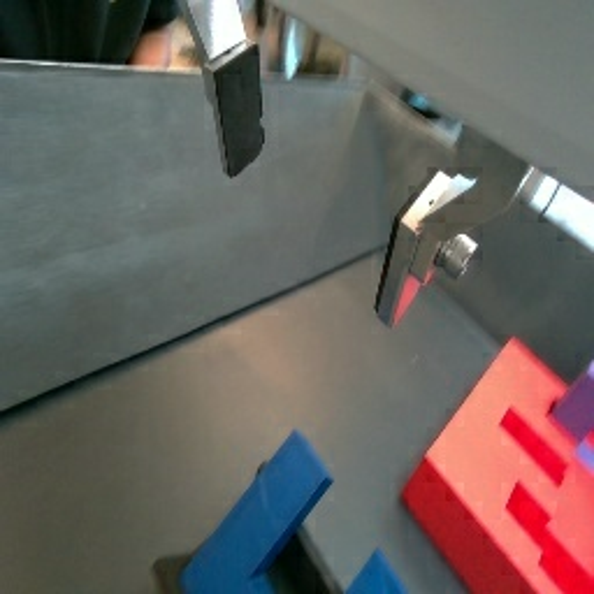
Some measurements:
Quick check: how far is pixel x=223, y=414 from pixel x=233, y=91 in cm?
~24.3 centimeters

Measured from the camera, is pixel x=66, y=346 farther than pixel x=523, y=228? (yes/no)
no

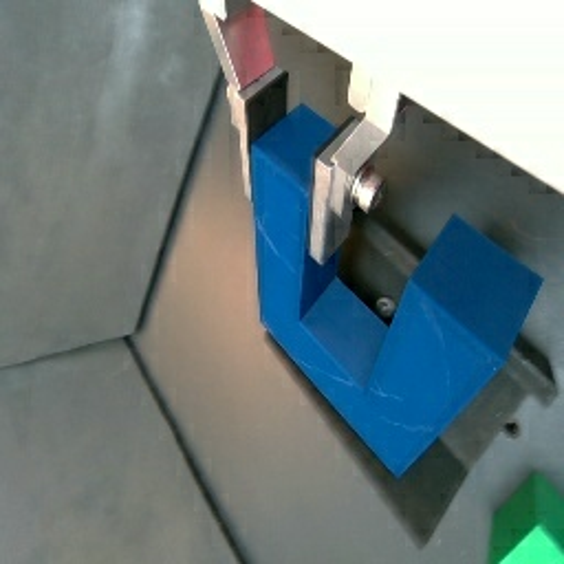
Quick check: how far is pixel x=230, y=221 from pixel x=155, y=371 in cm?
~15.2 centimeters

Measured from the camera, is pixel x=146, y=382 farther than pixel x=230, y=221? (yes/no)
yes

